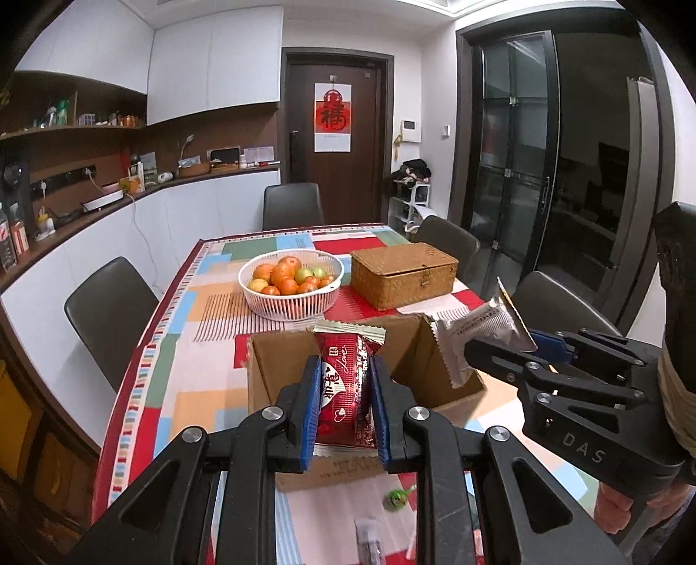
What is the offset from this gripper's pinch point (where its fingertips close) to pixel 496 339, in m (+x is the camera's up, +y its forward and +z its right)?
(0.010, 0.006, 0.088)

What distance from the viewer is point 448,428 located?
0.231ft

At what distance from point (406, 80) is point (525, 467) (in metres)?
2.671

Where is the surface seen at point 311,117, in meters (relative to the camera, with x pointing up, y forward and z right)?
(1.562, 1.956, -0.296)

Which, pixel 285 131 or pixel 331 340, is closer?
pixel 331 340

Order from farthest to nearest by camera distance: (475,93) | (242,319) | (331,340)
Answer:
(475,93) → (242,319) → (331,340)

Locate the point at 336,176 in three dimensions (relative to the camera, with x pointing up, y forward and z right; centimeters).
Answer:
(110.0, 230.1, -7.5)

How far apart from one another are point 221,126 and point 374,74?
56.97 inches

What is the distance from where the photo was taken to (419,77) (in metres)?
1.770

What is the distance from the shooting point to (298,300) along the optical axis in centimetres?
54.3

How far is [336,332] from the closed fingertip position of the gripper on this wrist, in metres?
0.017

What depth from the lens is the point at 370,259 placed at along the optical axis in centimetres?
64.4

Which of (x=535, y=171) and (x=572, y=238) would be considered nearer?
(x=535, y=171)

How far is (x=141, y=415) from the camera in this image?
12.70 inches

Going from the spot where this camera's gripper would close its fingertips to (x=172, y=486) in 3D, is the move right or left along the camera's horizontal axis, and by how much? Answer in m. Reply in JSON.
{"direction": "left", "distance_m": 0.048}

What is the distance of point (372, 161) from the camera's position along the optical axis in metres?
2.300

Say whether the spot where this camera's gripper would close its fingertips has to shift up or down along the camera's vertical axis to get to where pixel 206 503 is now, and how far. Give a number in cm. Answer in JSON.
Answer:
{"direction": "down", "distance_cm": 2.5}

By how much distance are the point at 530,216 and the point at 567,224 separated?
1833 mm

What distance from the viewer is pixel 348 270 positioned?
79.8cm

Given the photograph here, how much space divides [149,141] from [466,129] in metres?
2.500

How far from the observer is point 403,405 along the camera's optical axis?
8.8 centimetres

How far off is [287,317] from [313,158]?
80.56 inches

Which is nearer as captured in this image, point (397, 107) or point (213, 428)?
point (213, 428)

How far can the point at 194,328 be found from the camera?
54.0 cm

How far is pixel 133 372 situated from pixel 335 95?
2.464 meters

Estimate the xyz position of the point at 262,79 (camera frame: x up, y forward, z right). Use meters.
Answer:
(1.487, 1.327, -0.571)

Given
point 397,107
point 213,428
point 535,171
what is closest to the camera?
point 213,428
